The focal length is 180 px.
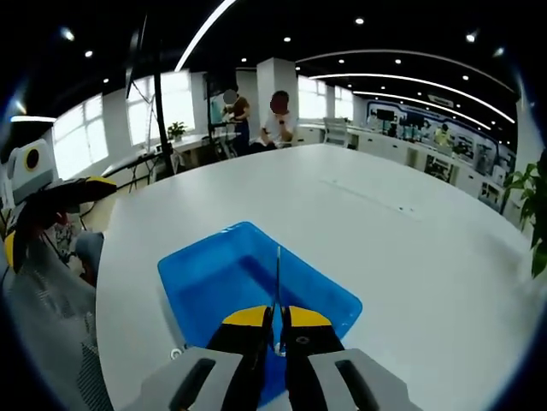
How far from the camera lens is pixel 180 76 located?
269.6 centimetres

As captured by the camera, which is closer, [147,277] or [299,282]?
[299,282]

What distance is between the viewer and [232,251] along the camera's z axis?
8.67 inches

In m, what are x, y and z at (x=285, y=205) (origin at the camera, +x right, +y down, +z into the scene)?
(0.020, -0.026, 0.370)

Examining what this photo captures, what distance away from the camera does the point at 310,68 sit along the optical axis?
3468mm

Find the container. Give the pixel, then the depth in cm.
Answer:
(214, 283), 19.8 cm

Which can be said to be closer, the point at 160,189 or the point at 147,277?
the point at 147,277

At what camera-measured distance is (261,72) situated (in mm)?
3158

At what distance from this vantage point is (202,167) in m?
0.67

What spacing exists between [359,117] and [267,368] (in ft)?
24.13

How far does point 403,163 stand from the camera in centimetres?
184.9

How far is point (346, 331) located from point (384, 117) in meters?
5.13

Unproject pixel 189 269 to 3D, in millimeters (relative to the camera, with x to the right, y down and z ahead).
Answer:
(-100, 59, 186)

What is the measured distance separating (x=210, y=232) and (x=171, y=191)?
0.944 feet

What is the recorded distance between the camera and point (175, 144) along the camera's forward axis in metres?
1.90

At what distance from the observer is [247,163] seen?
66.8cm

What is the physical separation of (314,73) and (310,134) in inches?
112.73

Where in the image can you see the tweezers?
[278, 274]

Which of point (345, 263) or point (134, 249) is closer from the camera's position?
point (345, 263)
